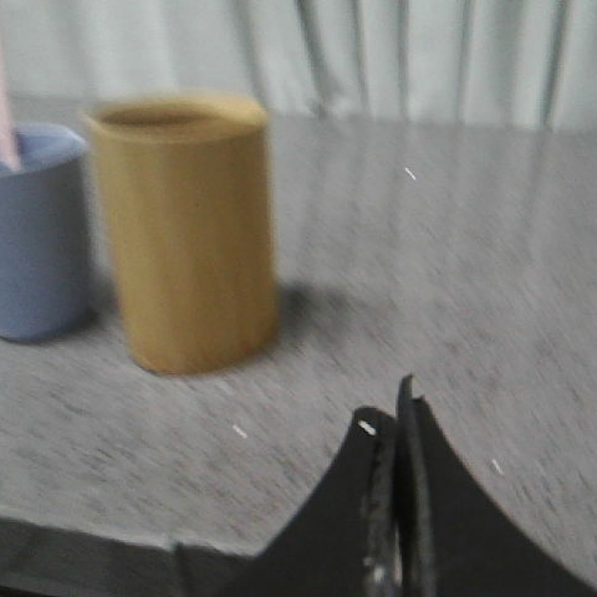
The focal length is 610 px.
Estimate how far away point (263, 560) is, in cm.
6.8
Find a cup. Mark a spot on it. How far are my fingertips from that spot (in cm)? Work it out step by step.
Where the fingertips would meet: at (397, 452), depth ≈ 11.7 cm
Cup: at (31, 229), depth ≈ 30.7 cm
Ahead = object depth − fingertip depth = 30.7 − 11.7 = 19.0 cm
Right of the fingertips ≈ -17.7 cm
Down from the fingertips ≈ -5.9 cm
Distance = √(ahead² + right² + down²) = √(19.0² + (-17.7)² + (-5.9)²) = 26.6 cm
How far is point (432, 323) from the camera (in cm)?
36.0
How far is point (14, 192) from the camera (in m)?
0.294
